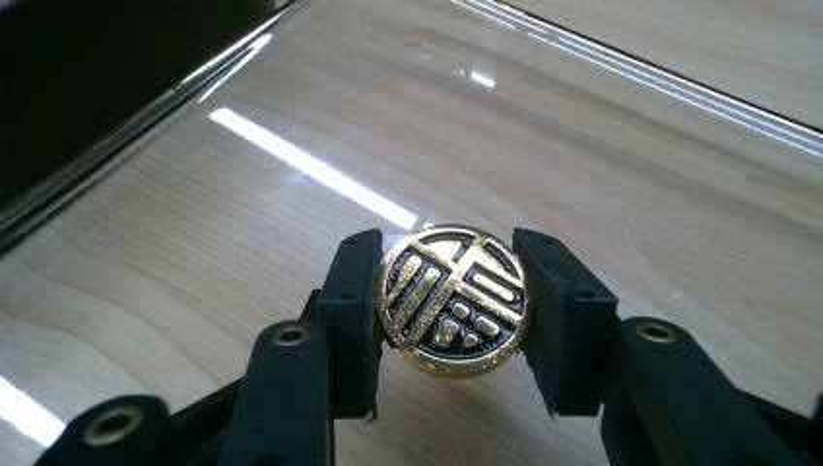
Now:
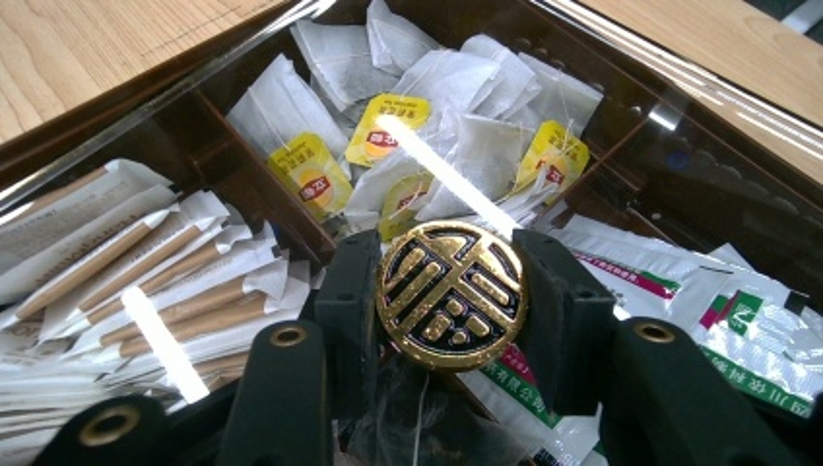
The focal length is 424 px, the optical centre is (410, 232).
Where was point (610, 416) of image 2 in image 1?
on the gripper
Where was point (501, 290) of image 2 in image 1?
moved
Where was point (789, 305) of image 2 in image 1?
out of view
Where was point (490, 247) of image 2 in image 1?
moved
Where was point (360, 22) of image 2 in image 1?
out of view
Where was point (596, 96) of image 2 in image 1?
out of view
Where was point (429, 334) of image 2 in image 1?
moved
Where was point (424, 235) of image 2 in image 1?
moved
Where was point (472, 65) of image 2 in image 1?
out of view
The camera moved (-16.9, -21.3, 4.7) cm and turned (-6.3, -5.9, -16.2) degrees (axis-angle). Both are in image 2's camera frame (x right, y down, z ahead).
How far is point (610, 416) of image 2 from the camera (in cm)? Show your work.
Match in image 1: it moves with the camera, so can't triangulate
Depth by eye: about 7.0 cm
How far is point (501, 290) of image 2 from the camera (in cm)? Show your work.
Match in image 1: it moved, so can't triangulate
Depth by eye: about 8.8 cm
